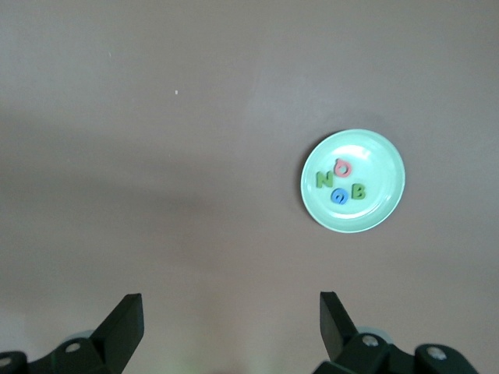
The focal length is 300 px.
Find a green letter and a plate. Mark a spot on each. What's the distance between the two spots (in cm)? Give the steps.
Green letter: at (357, 188), depth ≈ 58.7 cm
Plate: at (354, 171), depth ≈ 58.3 cm
Difference across the image ≈ 3.4 cm
Depth difference = 58.7 - 58.3 = 0.4 cm
Distance = sqrt(difference across the image^2 + depth difference^2) = sqrt(3.4^2 + 0.4^2) = 3.4 cm
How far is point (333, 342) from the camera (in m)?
0.122
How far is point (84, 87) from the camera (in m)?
0.549
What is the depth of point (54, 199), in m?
0.589
